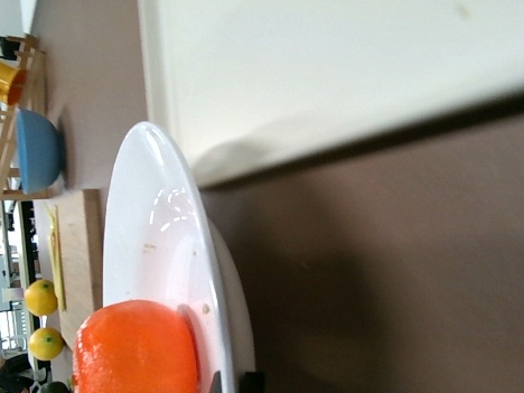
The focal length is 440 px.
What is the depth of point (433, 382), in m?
0.14
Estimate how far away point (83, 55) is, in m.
0.50
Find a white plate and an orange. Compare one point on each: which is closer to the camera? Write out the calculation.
White plate: at (167, 256), depth: about 26.1 cm
Orange: at (134, 351), depth: about 19.8 cm
Depths: 19.8 < 26.1
Answer: orange
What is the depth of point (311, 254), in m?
0.18
